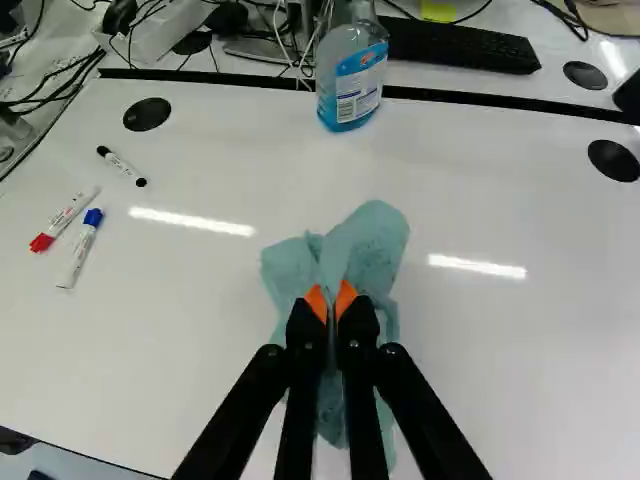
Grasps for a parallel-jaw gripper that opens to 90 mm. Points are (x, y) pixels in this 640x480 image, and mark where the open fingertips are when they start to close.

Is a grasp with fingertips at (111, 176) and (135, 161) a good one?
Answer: Yes

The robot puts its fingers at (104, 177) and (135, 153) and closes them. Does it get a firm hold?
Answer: Yes

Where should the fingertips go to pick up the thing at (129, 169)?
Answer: [[114, 175], [132, 161]]

